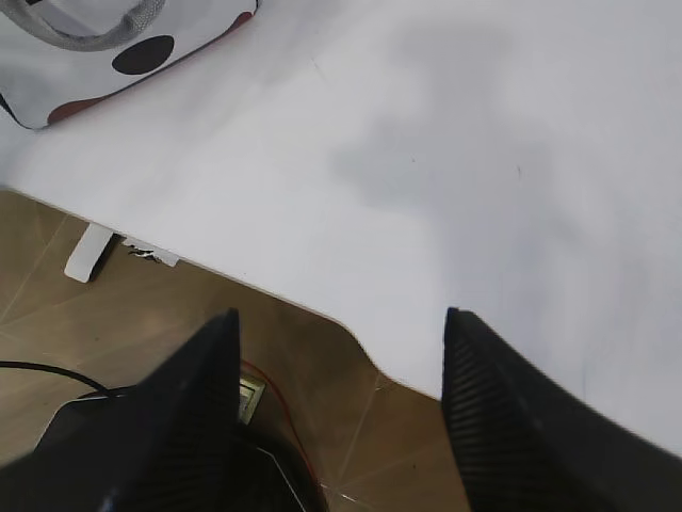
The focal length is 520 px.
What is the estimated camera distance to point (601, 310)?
1.308ft

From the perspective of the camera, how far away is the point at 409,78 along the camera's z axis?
1.529 ft

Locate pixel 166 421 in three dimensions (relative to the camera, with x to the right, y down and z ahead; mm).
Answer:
(-25, 27, 76)

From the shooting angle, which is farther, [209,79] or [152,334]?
[152,334]

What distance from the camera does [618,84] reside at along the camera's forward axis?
0.456 m

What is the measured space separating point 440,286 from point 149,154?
0.270m

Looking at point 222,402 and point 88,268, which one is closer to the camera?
point 222,402

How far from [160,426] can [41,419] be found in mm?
1256

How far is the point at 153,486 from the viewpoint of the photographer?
2.74 inches

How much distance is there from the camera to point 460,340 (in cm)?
10.3

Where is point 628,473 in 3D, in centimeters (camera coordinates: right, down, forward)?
(3.4, 2.8, 6.2)

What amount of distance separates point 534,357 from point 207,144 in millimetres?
316

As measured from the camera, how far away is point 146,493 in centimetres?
6.7

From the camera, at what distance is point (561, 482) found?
0.205 feet

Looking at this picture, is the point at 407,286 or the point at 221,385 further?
the point at 407,286

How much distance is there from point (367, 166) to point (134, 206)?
19.7cm

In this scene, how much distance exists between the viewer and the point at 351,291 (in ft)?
1.345

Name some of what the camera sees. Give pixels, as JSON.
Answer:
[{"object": "red wire", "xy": [285, 409]}]
